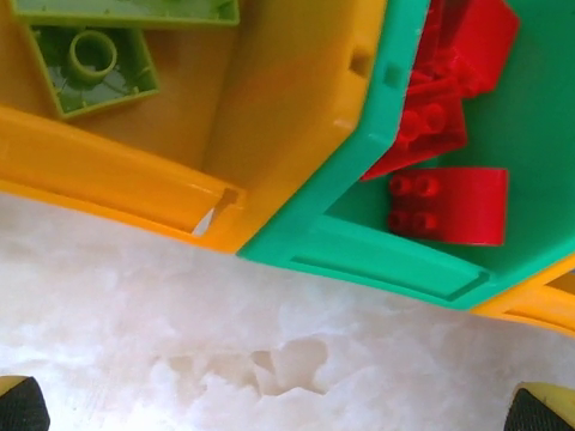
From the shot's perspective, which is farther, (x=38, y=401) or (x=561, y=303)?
(x=561, y=303)

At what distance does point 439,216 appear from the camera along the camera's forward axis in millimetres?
206

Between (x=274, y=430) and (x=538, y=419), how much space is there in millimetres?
146

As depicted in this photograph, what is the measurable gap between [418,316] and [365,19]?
172 mm

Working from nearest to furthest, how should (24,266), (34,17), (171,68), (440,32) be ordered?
(34,17) < (24,266) < (171,68) < (440,32)

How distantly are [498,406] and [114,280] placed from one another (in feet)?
0.818

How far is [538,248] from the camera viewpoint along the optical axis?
0.191m

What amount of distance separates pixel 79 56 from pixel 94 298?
0.082 metres

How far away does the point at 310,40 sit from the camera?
0.136 m

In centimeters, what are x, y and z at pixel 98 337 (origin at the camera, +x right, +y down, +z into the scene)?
(-6.9, 4.4, 16.7)

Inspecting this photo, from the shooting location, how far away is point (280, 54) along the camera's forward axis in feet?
0.491

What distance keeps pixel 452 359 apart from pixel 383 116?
19.0 cm

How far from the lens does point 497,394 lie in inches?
11.44

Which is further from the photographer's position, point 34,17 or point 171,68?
point 171,68

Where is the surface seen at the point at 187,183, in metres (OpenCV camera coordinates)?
(-0.029, -0.009, 0.136)

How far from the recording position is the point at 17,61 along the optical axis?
149 mm

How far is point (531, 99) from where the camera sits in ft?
0.692

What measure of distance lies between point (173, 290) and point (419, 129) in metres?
0.125

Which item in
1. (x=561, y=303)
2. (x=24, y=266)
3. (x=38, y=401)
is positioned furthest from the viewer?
(x=561, y=303)

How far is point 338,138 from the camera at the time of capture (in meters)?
0.125

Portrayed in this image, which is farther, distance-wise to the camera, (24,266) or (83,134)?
(24,266)

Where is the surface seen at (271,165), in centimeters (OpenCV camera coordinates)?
(-0.5, -1.4, 13.5)

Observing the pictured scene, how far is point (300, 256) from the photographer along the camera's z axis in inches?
6.58
